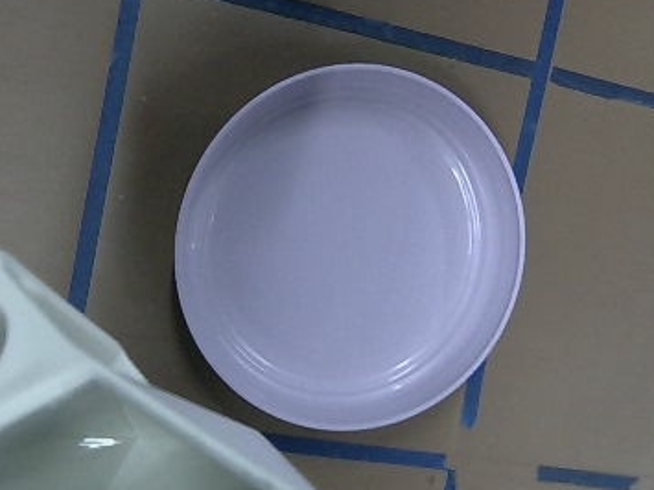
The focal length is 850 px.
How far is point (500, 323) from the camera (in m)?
0.49
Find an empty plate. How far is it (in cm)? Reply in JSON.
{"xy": [352, 245], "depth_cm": 47.8}
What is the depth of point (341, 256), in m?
0.48
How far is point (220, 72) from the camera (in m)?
0.46
